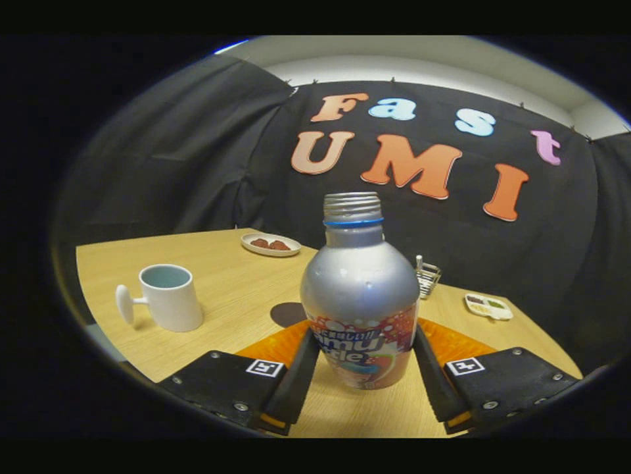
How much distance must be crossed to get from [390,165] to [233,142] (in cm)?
77.7

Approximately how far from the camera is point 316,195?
939mm

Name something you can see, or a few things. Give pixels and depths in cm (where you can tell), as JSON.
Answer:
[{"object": "bottle", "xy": [359, 296], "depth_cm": 8.9}, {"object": "table", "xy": [228, 284], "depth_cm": 44.5}, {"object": "wire rack", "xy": [428, 274]}, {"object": "little tray", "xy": [488, 307], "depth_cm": 49.4}]

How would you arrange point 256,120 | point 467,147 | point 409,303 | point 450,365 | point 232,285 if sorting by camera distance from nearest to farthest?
point 450,365 < point 409,303 < point 232,285 < point 467,147 < point 256,120

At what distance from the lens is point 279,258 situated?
65.9cm

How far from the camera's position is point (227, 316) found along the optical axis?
1.090ft

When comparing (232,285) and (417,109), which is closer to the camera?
(232,285)

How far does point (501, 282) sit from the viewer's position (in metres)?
0.62

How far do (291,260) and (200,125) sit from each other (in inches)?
32.41

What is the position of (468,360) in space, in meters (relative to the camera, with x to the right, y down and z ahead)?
(0.064, 0.063, 0.061)

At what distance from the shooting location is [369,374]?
105 millimetres

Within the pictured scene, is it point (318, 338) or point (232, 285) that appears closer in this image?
point (318, 338)

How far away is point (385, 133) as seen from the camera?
76.7 centimetres

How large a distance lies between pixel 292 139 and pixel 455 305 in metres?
1.06

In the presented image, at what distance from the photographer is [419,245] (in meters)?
0.77

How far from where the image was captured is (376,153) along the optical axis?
31.35 inches

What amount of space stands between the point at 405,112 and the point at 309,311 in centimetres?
96.6

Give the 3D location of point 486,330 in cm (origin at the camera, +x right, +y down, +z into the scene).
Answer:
(43.1, 28.3, 37.8)
